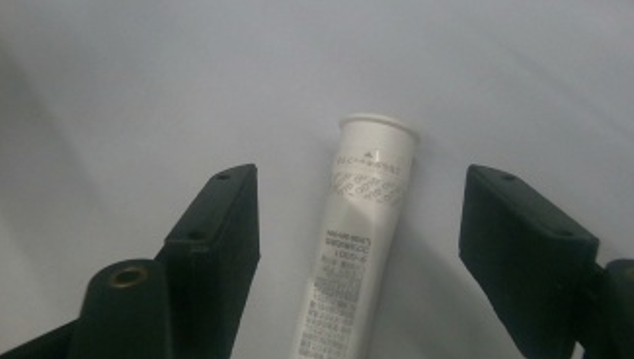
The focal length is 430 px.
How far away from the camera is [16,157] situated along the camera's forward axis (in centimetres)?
19.1

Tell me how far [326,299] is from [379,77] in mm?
86

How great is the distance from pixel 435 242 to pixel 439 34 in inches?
3.11

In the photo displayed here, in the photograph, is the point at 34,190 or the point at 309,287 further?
the point at 34,190

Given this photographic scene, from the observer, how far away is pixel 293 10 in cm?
17.9

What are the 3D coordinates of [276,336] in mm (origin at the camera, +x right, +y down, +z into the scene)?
(-14, 52, 141)

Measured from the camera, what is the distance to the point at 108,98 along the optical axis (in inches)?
7.42

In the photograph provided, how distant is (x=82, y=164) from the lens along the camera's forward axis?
0.594 ft

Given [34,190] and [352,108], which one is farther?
[34,190]

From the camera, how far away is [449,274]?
0.439ft

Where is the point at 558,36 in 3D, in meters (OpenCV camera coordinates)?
(0.085, -0.051, 0.148)

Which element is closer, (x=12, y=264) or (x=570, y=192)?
(x=570, y=192)

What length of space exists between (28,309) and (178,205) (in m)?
0.072

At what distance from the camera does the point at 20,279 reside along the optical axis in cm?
17.1

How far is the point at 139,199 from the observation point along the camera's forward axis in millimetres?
169

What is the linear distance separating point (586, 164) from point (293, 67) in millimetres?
110

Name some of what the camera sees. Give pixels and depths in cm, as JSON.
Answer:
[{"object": "smooth white plastic tube", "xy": [354, 266], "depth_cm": 12.0}]

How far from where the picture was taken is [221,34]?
0.185 meters
